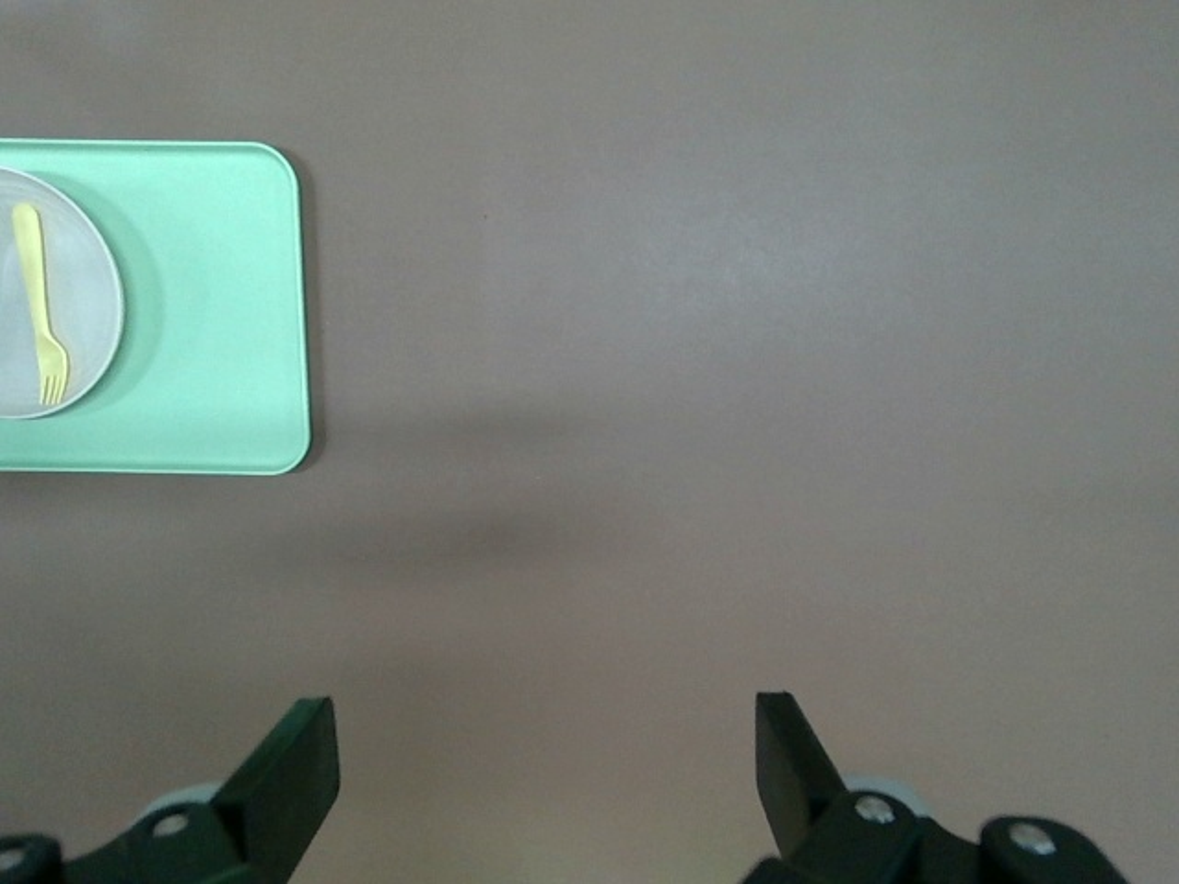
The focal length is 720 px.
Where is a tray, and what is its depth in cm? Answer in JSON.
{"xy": [203, 312], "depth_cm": 58.2}
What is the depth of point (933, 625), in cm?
61.3
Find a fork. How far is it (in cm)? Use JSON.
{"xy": [37, 306], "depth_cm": 58.1}
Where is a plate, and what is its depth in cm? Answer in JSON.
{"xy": [83, 312], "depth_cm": 58.2}
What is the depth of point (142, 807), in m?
0.660
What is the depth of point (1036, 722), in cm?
62.6
